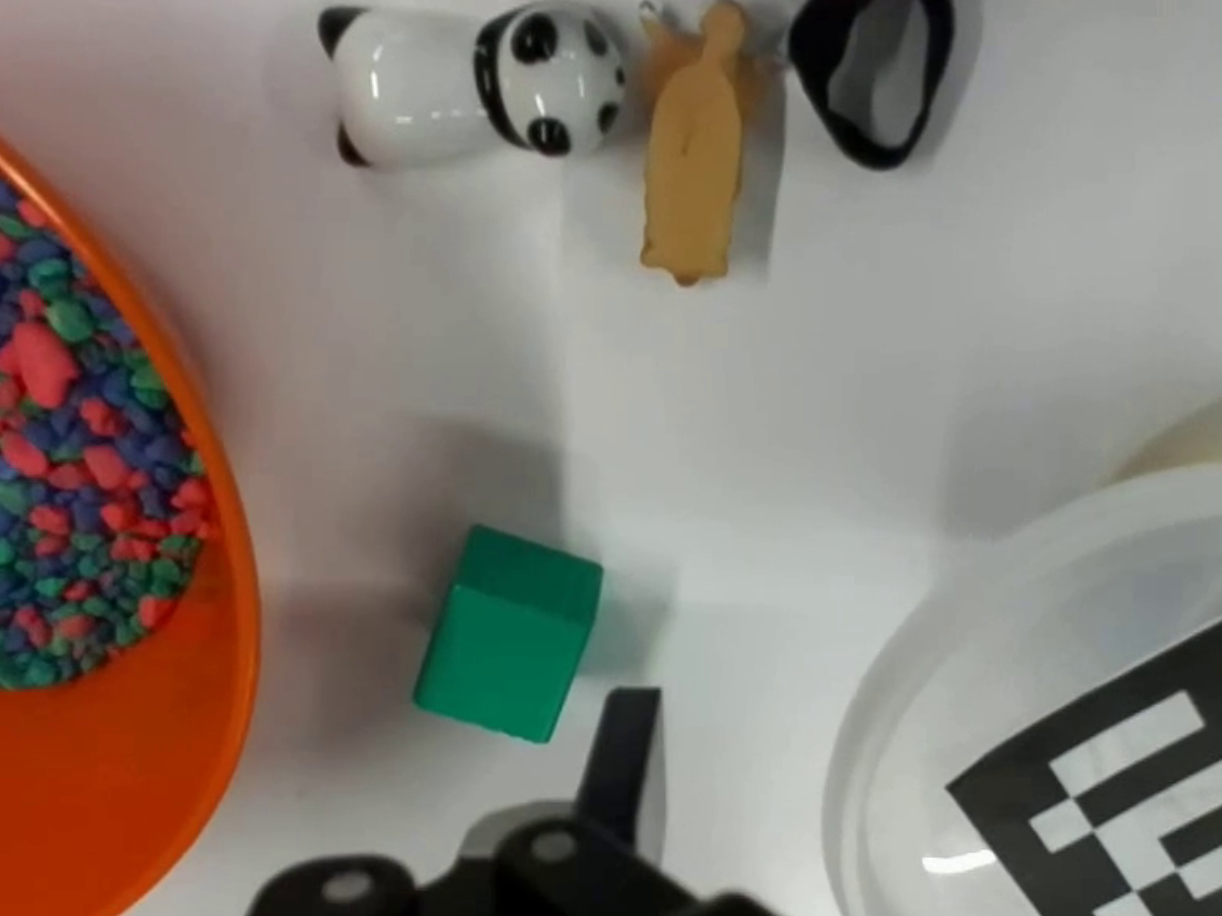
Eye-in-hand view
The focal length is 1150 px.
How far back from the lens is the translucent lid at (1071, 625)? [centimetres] 18.5 cm
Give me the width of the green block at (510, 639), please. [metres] 0.028 m
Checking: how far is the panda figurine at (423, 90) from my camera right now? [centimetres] 19.9 cm
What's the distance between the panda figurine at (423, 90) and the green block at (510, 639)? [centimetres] 10.0 cm
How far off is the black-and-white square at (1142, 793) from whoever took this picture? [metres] 0.197 m
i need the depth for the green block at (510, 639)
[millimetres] 225 mm
